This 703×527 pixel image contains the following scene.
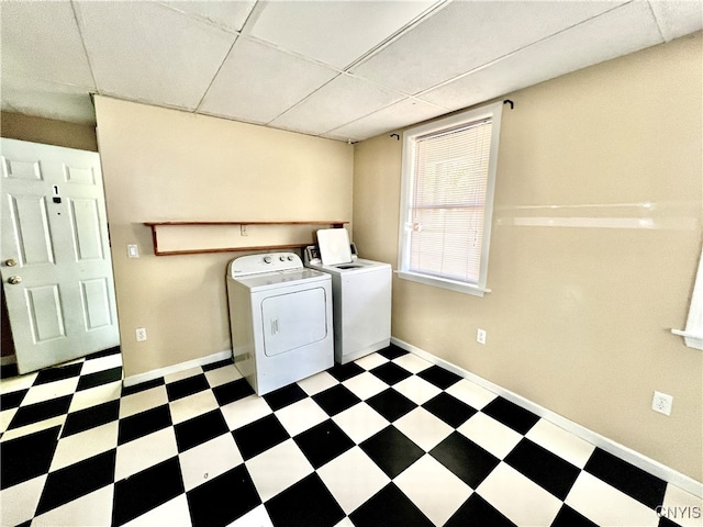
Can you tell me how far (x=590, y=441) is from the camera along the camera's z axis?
1.71m

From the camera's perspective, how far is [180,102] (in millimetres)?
2041

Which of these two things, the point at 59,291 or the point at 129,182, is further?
the point at 59,291

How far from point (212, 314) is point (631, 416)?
3.06m

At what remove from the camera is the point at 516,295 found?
198 cm

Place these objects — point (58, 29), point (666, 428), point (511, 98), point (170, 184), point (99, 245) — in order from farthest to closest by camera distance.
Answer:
1. point (99, 245)
2. point (170, 184)
3. point (511, 98)
4. point (666, 428)
5. point (58, 29)

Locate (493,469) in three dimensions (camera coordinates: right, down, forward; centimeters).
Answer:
(78, 114, 152)

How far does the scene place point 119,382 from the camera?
2.29m

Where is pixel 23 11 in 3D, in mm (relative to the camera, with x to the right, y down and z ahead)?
(-1316, -1012, 1108)

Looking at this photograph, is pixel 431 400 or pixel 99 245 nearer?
pixel 431 400

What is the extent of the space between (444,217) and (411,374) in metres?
1.42

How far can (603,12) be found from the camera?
44.4 inches

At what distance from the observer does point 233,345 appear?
2570mm

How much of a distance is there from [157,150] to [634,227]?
3156 mm

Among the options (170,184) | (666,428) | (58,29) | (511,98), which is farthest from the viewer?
(170,184)

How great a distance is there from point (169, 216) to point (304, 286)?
1.23 metres

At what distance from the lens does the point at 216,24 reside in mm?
1209

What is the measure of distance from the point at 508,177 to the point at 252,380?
8.05 feet

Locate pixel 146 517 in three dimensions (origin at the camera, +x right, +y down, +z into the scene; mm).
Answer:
(-937, 1163, 1263)

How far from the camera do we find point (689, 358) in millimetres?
1369

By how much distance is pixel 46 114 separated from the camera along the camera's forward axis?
2.27 metres

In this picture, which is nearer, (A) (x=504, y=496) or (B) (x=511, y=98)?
(A) (x=504, y=496)

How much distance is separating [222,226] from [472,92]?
2255 mm
